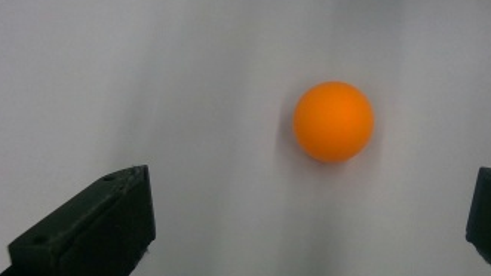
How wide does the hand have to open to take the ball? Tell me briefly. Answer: For the ball, the width is 3.9 centimeters.
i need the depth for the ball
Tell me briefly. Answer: The ball sits 14.9 centimeters from the camera.
